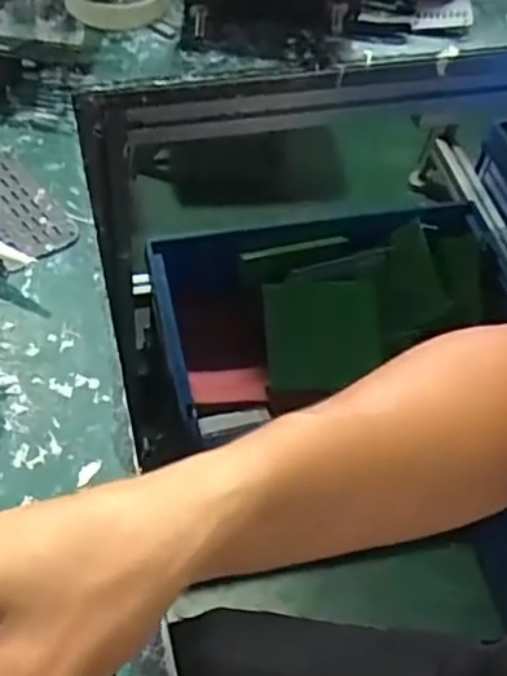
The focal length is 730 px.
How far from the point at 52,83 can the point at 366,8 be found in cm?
25.5

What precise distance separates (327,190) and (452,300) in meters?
0.595

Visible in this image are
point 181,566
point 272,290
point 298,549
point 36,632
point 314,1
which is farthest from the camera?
point 272,290

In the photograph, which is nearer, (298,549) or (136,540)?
(136,540)

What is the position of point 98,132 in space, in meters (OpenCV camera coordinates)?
(-0.122, -0.161, 0.575)

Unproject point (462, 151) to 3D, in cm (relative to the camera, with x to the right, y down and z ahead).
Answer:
(39.5, -35.4, 147.4)

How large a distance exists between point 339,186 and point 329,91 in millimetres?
1024

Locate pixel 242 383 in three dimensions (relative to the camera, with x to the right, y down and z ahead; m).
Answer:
(-0.019, 0.071, 1.130)

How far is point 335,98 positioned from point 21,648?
51.1cm

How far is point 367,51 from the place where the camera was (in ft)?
1.935

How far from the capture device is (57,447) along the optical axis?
1.207 ft

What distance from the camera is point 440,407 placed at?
0.321 meters

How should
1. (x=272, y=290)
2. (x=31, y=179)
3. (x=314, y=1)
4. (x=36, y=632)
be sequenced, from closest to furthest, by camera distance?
(x=36, y=632), (x=31, y=179), (x=314, y=1), (x=272, y=290)

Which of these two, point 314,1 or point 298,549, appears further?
point 314,1

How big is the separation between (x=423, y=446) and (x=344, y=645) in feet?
0.836

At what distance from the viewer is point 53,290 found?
1.393ft

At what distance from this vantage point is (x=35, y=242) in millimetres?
441

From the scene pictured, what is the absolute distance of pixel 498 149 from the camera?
4.559 ft

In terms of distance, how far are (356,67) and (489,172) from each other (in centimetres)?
91.1

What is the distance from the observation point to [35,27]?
1.851ft

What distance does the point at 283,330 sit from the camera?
1065 millimetres

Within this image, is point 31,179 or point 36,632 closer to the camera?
point 36,632

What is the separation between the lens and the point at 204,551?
231 millimetres
